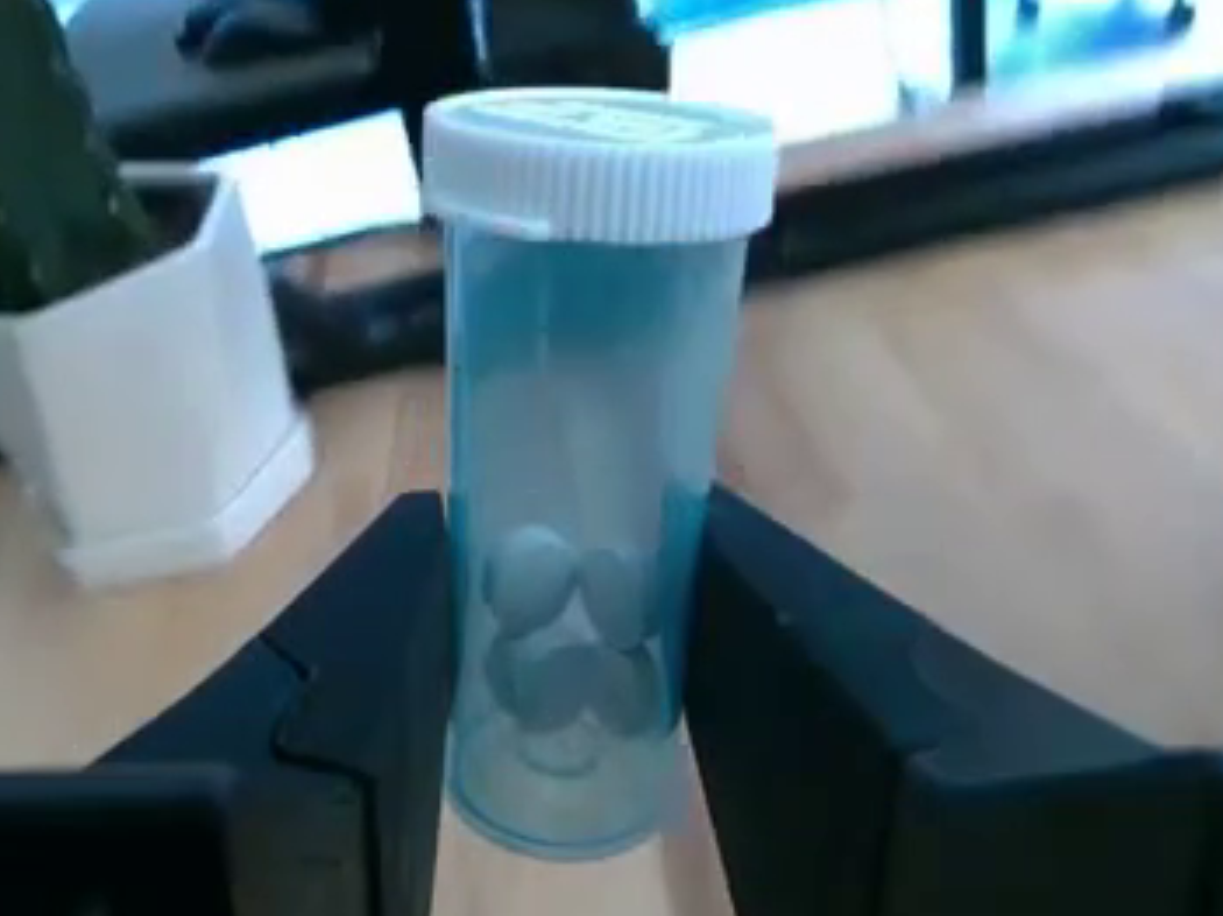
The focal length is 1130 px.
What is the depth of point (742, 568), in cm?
8.6
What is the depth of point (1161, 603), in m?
0.352
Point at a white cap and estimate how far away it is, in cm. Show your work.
Position in the image: (588, 166)
Opposite edges: (424, 166), (773, 166)
Size in the image = 773 − 424 = 349 px
True size ≈ 2.6 cm
Depth = focal length × true size ÷ size in the image = 1130 × 2.6 ÷ 349 = 8.4 cm
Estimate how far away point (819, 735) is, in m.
0.068
